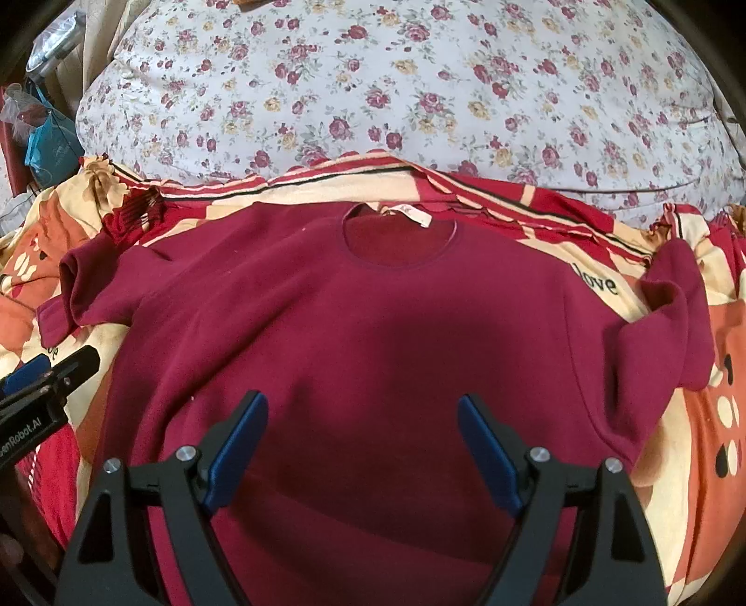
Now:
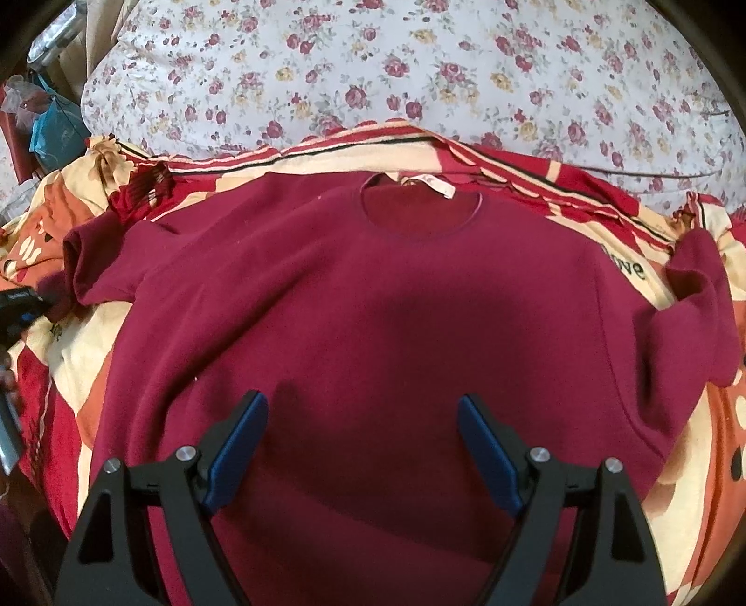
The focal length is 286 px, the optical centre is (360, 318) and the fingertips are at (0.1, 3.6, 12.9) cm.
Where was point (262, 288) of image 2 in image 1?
[252, 315]
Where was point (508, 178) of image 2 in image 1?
[483, 204]
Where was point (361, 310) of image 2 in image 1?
[344, 335]
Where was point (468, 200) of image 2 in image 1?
[443, 228]
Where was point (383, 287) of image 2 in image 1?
[365, 314]
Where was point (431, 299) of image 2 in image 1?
[407, 324]
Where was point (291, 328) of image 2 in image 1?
[280, 352]
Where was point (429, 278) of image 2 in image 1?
[405, 304]
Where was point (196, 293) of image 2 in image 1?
[192, 318]
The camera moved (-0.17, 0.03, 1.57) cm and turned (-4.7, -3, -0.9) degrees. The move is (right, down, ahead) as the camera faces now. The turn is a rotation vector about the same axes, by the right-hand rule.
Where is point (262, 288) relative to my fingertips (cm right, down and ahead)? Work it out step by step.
Same point in image 1: (252, 315)
Lens distortion: small
Corrected for the turn = (252, 315) rotated by (4.7, 3, 0.9) degrees = (269, 290)
Shift in x = 269 - 262 = 7 px, too small to triangulate
Depth by eye ≈ 15.7 cm
Right of the camera ≈ -5.7 cm
Down from the camera ≈ -1.7 cm
Offset = (right, down, depth) - fingertips = (-5.7, -1.7, 15.7) - (0.1, 3.6, 12.9) = (-5.8, -5.3, 2.8) cm
Between the fingers? no
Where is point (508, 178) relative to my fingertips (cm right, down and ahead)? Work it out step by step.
Same point in image 1: (483, 204)
Lens distortion: too large to triangulate
Depth by eye ≈ 23.9 cm
Right of the camera ≈ 15.1 cm
Down from the camera ≈ -14.4 cm
Offset = (right, down, depth) - fingertips = (15.1, -14.4, 23.9) - (0.1, 3.6, 12.9) = (15.0, -18.0, 11.0) cm
Between the fingers? no
